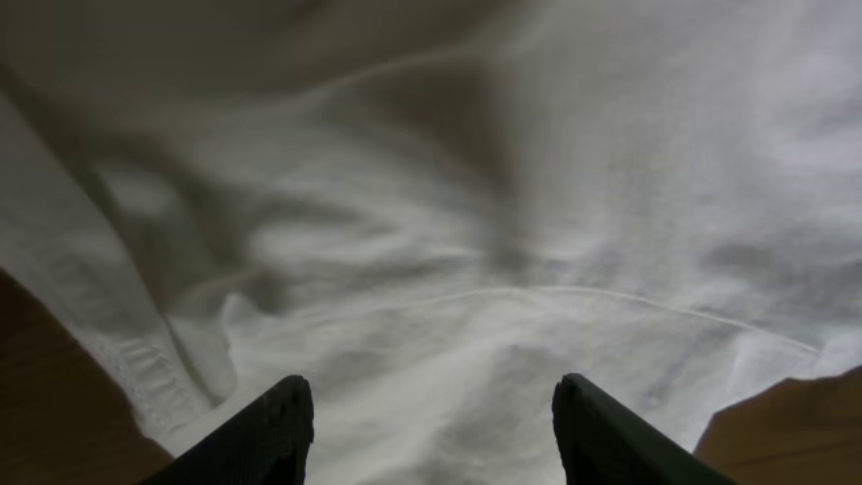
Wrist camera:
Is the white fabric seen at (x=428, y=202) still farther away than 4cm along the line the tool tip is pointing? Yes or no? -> No
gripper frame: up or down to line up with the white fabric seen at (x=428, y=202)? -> Up
